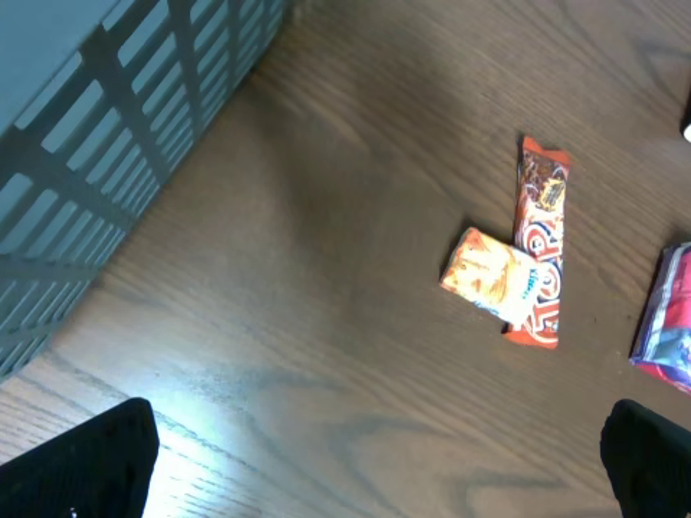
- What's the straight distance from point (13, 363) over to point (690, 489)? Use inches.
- Roughly 12.9 in.
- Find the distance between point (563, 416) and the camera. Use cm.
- Roughly 39.9 cm.
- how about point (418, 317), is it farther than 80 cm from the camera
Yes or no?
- No.
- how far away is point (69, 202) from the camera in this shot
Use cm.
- Roughly 20.5 cm.
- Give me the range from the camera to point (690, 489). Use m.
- Roughly 0.066 m.
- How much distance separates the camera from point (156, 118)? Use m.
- Roughly 0.239 m.
